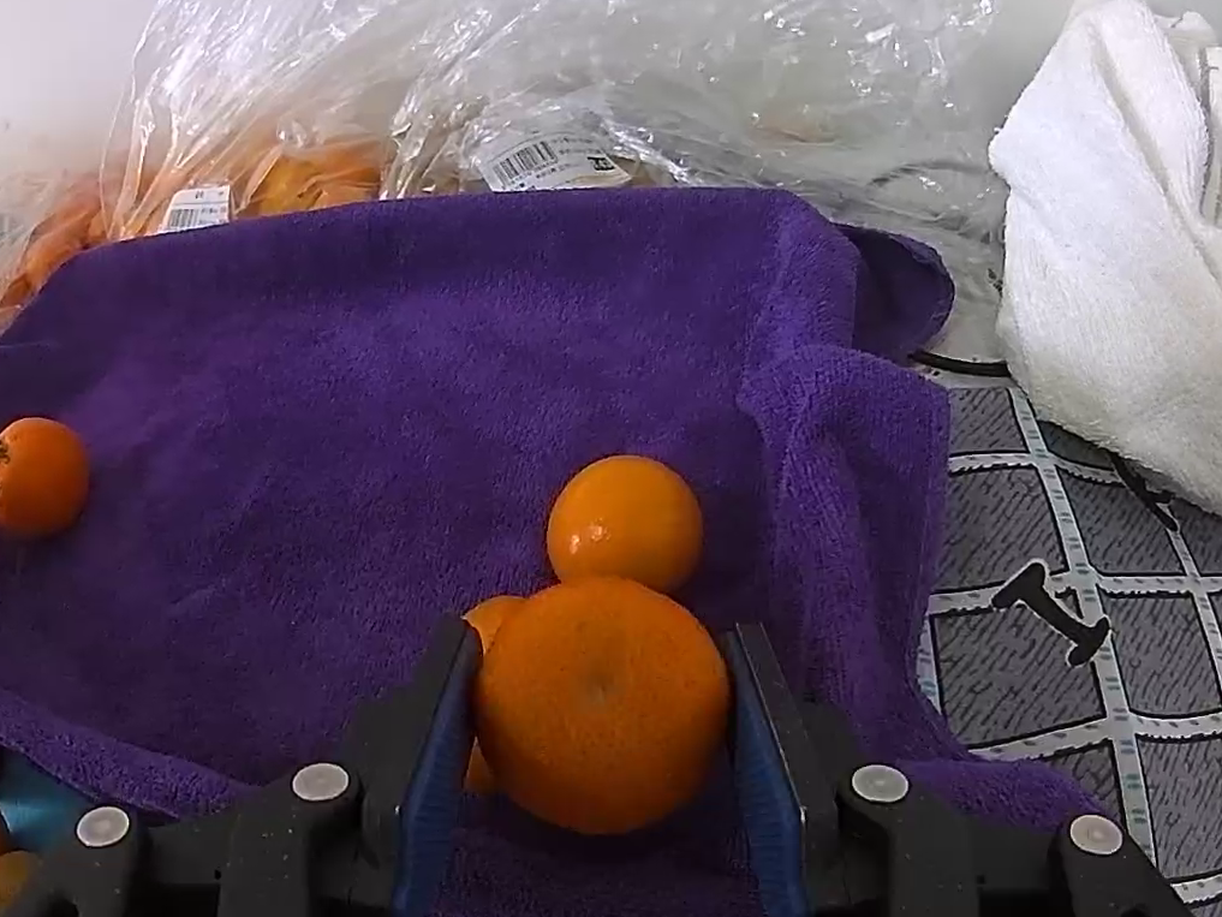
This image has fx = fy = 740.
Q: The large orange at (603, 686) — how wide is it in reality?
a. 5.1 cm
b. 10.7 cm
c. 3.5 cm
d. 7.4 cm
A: c. 3.5 cm
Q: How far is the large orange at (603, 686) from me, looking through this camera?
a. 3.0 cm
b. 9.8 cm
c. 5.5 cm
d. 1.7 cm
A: b. 9.8 cm
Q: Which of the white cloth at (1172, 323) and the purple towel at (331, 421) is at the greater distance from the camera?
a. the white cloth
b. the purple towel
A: b. the purple towel
